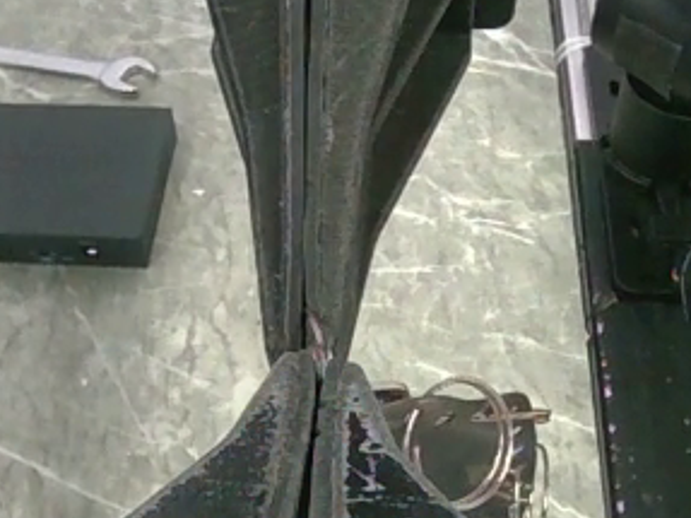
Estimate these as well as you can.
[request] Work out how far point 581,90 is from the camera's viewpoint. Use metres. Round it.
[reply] Depth: 0.64 metres.
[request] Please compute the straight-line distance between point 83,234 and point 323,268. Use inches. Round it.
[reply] I'd say 16 inches.
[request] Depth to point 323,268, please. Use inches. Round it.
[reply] Looks like 6 inches.
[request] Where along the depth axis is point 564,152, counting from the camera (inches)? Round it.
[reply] 24 inches or so.
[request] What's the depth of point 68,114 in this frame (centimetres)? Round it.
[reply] 60 centimetres.
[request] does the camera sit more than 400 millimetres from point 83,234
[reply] yes
